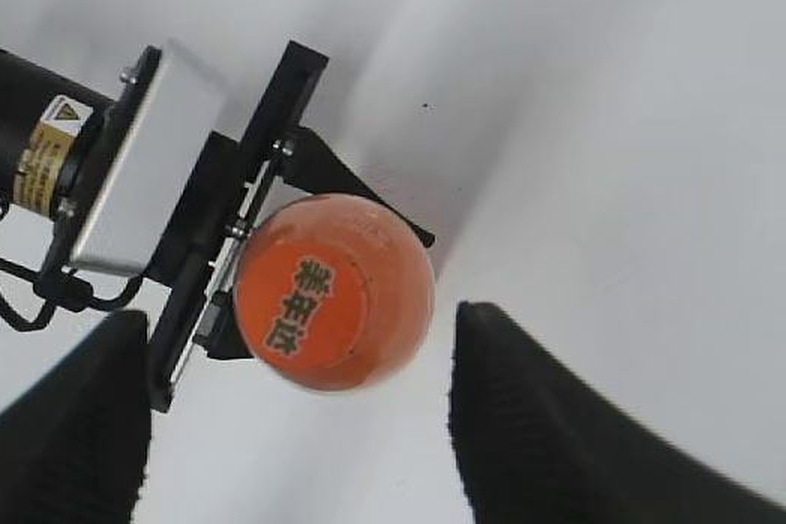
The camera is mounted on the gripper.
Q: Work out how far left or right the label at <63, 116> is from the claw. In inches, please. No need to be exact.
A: 4 inches left
